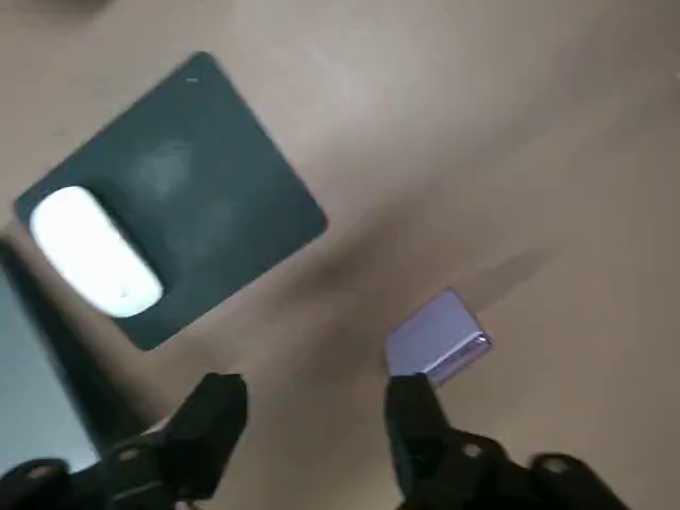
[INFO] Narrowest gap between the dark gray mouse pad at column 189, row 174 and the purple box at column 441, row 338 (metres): 0.104 metres
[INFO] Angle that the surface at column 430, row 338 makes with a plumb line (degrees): 1 degree
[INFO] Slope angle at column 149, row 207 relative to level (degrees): 1 degree
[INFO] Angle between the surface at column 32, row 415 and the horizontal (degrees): 21 degrees
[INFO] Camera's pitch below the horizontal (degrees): 74 degrees
